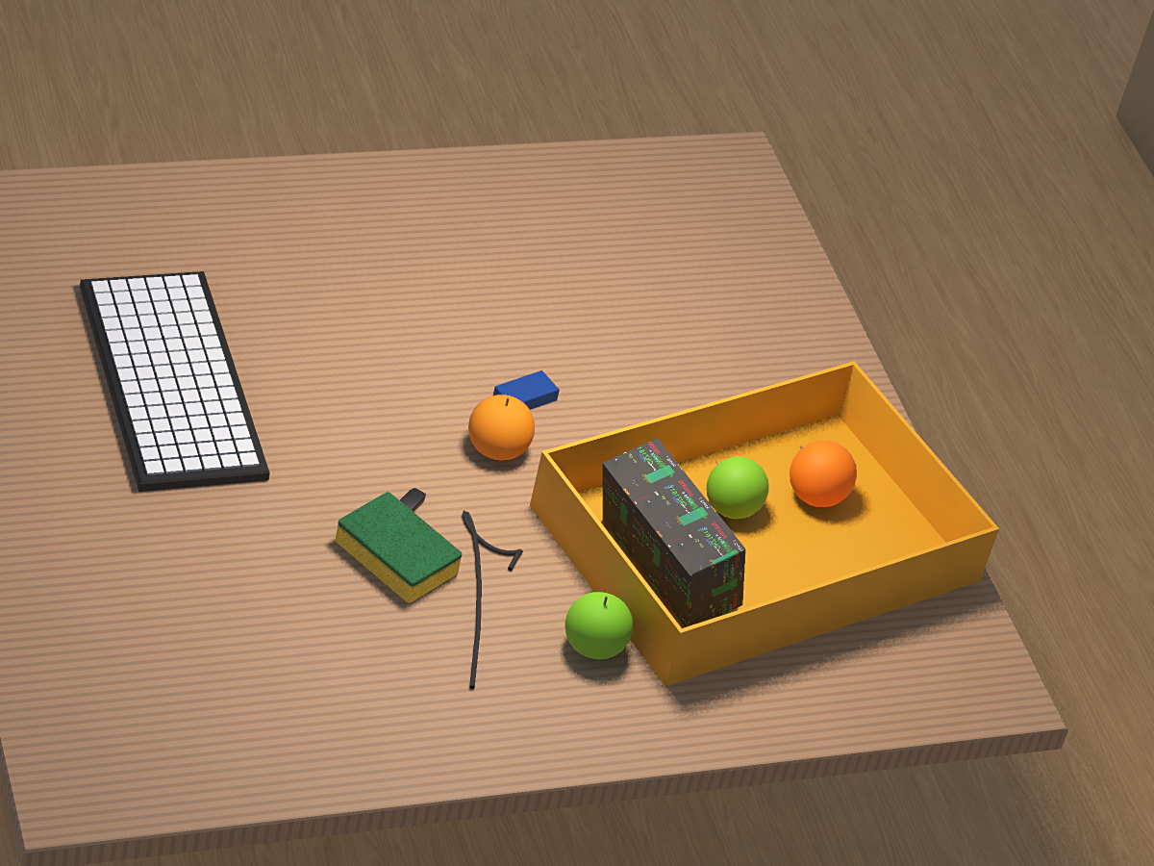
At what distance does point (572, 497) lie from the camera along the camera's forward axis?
3251 millimetres

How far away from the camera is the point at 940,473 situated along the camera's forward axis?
3370mm

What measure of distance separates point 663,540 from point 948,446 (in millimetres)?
1314

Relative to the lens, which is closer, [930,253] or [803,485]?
[803,485]

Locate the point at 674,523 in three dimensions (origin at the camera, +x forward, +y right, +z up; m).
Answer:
(3.214, 0.094, -0.087)

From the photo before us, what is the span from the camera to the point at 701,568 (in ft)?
10.427

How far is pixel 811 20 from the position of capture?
5103 mm

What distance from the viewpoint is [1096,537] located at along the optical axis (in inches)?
171.92

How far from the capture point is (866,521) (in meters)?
3.396

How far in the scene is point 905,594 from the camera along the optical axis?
3.304m

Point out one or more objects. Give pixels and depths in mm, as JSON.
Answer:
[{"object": "keyboard", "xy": [173, 381], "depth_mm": 3348}, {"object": "box", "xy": [673, 533], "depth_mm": 3206}]

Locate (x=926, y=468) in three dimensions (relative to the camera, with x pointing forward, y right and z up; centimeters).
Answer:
(339.0, 35.4, -3.6)

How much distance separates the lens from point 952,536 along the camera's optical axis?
338.0 cm

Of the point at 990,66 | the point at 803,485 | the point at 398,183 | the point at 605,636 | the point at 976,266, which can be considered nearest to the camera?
the point at 605,636

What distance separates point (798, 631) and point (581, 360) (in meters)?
0.428

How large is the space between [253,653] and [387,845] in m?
0.717

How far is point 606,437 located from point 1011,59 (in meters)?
1.999

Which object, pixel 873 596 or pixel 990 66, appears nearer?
pixel 873 596
